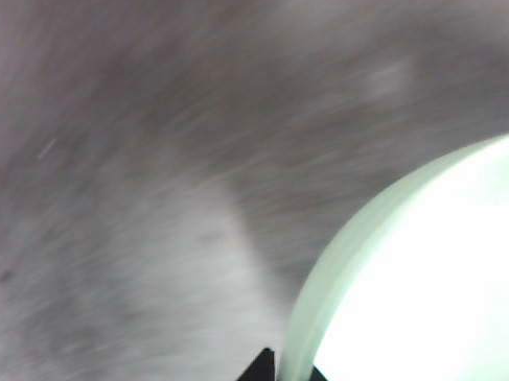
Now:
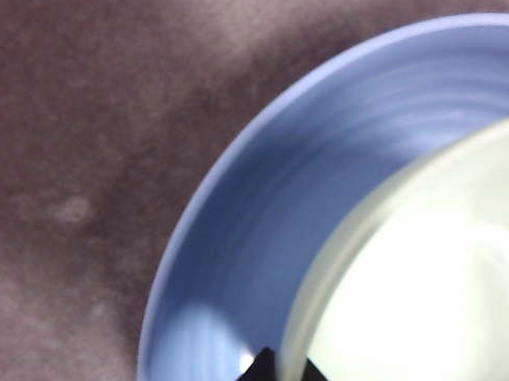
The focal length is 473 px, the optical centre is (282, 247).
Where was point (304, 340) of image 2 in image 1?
moved
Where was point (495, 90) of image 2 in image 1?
out of view
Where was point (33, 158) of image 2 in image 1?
out of view
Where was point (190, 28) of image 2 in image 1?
out of view
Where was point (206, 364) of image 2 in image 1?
out of view
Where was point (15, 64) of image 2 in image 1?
out of view
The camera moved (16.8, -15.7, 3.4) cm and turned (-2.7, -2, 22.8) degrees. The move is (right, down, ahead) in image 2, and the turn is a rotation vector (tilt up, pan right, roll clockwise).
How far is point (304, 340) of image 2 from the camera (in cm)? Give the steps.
In image 1: it moved, so can't triangulate
Estimated depth ≈ 9.4 cm
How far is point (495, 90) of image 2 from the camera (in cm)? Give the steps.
In image 1: out of view, so can't triangulate
Estimated depth ≈ 15.6 cm
